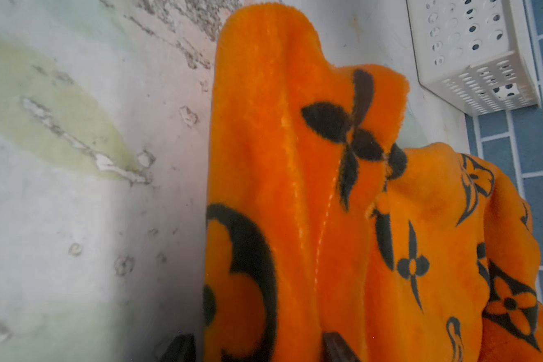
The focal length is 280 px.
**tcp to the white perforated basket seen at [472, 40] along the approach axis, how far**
about 0.262 m

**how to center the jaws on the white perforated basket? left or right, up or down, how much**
right 0.231 m; up 0.086 m

